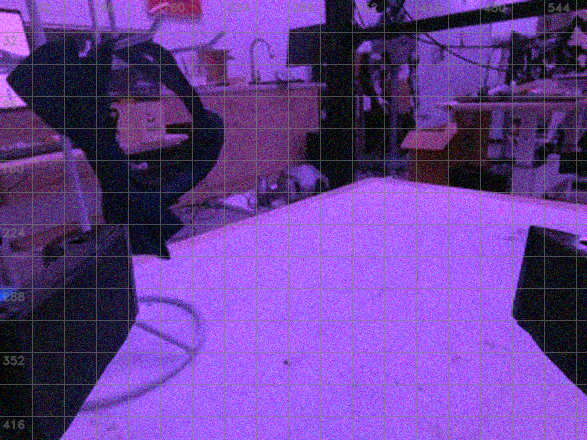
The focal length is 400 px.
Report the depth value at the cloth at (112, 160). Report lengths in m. 0.21 metres
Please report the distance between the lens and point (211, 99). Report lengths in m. 2.99 metres
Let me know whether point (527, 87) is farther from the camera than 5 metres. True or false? false
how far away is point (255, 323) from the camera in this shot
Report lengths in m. 0.33 metres
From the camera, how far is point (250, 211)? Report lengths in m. 2.72 metres
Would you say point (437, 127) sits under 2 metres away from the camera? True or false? false
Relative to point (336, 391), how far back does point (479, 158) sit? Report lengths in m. 2.27 metres
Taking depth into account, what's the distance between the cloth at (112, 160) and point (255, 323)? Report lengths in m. 0.18 metres
